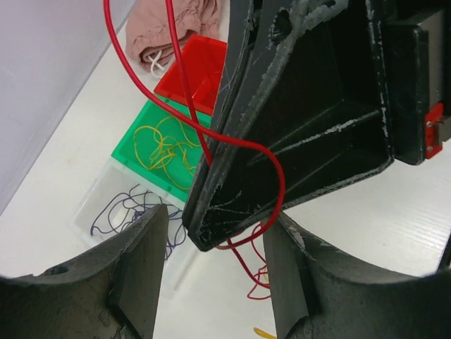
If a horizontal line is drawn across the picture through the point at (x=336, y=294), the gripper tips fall above it.
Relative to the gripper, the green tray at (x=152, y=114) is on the left.
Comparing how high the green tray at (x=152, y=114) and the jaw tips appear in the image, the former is higher.
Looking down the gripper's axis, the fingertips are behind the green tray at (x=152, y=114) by 11.5 inches.
